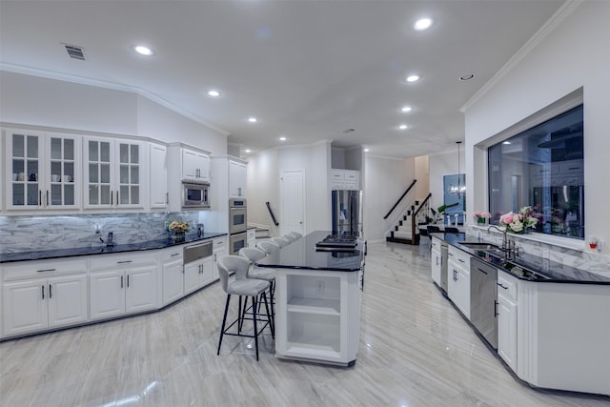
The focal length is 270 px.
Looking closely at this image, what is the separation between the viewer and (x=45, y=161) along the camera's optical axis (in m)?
3.29

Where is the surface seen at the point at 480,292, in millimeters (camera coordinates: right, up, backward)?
(1896, -956, -2910)

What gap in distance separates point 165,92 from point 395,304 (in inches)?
184

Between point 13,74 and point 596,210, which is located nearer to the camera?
point 596,210

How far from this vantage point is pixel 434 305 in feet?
12.9

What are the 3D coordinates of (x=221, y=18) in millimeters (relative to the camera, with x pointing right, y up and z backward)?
(-755, 1675, -2445)

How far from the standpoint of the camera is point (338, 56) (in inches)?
122

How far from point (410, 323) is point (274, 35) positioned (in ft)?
11.9

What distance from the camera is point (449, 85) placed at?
152 inches

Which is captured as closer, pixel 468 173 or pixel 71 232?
pixel 71 232

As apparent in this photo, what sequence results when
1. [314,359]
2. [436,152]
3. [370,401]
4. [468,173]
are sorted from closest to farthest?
[370,401] < [314,359] < [468,173] < [436,152]

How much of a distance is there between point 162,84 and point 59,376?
3.51 m

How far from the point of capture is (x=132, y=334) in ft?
10.3

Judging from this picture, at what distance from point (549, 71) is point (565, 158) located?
0.90m

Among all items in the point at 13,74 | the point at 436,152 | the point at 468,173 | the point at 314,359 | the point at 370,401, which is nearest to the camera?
the point at 370,401

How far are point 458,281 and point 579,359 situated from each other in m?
1.52

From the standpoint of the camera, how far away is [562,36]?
2.46 metres

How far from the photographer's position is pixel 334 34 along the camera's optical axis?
106 inches

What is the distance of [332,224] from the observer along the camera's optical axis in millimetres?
7223

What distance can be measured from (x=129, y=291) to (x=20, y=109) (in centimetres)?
263

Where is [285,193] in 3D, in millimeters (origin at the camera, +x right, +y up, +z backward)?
(-565, 303, -7801)

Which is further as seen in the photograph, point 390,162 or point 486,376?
point 390,162

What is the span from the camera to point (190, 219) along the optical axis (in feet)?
17.0
